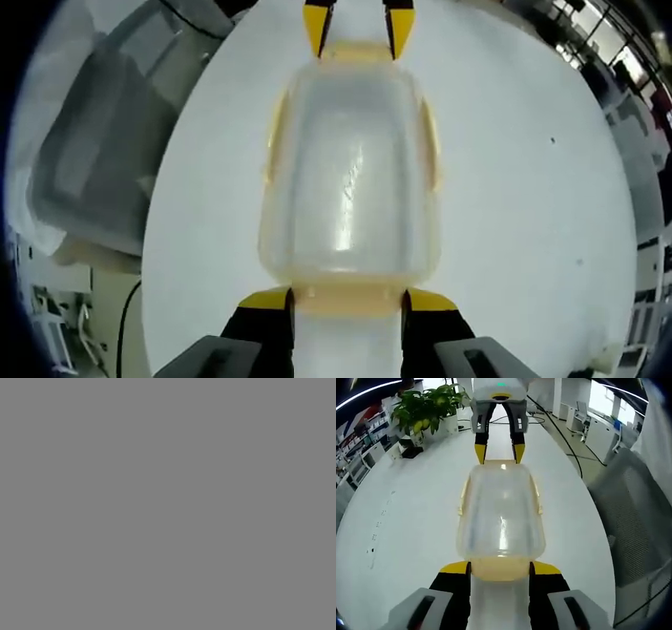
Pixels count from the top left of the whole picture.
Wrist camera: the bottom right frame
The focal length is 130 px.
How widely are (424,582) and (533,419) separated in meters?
0.933

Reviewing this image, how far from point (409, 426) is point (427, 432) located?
0.114m

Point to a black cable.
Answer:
(561, 433)

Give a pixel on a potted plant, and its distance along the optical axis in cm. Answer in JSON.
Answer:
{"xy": [426, 409], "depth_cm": 33.0}

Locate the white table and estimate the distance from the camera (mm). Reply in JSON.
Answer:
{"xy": [402, 517], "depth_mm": 239}

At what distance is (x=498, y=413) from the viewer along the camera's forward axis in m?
0.792

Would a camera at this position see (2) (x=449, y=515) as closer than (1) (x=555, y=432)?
Yes

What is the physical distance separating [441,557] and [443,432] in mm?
558

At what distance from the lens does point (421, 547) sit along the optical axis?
0.649 feet

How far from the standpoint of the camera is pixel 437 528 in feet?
0.737

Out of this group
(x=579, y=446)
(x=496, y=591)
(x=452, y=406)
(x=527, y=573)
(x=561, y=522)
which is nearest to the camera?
(x=527, y=573)

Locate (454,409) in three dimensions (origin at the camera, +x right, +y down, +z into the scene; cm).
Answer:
(-23.8, -45.9, 43.8)

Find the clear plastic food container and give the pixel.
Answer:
(501, 517)

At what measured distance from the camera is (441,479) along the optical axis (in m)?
0.314

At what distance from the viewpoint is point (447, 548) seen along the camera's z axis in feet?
0.661

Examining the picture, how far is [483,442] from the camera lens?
0.660 ft

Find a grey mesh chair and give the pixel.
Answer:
(641, 512)

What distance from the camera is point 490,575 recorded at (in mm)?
106

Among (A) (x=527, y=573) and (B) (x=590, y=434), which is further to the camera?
(B) (x=590, y=434)

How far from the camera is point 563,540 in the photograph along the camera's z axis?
20.8 centimetres

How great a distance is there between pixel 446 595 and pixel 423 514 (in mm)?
252

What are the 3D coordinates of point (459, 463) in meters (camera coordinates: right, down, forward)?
(-0.138, -0.129, 0.360)
